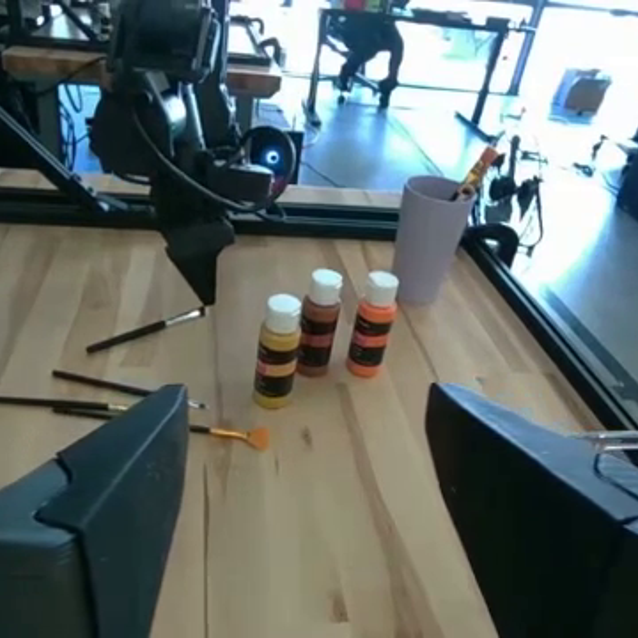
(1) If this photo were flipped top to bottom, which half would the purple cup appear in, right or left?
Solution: right
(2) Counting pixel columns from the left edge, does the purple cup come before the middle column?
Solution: no
